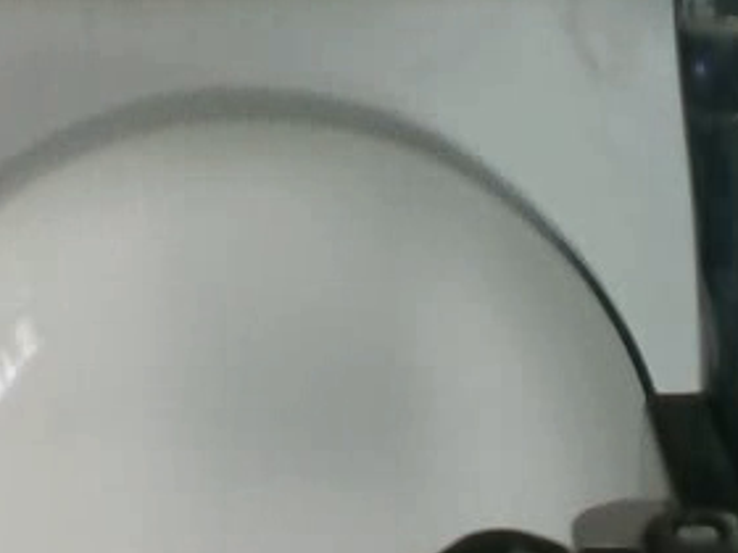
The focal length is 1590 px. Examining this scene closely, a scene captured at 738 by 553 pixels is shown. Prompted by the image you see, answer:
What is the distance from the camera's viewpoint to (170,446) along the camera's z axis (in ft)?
1.206

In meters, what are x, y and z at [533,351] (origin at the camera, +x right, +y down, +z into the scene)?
(0.038, 0.017, 0.368)

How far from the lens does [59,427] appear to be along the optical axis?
1.200 ft

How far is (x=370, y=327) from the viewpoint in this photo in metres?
0.368

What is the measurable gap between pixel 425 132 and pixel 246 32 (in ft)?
0.159

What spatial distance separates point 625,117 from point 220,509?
131 millimetres

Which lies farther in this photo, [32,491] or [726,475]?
[32,491]

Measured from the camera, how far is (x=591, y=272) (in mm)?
371

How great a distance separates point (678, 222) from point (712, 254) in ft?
0.647

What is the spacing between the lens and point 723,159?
17.6cm

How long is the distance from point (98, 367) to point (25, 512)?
36mm

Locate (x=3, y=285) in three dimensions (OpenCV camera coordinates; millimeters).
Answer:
(-80, 2, 361)

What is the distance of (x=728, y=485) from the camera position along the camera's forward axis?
6.07 inches

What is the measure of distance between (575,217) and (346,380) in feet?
0.216

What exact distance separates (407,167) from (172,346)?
0.219ft

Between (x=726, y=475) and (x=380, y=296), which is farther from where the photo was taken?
(x=380, y=296)

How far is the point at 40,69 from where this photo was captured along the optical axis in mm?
374

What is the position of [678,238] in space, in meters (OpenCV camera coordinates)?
(0.073, -0.009, 0.372)

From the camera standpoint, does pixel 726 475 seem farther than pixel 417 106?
No

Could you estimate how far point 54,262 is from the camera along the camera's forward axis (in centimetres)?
36.1

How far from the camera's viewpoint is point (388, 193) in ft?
1.201
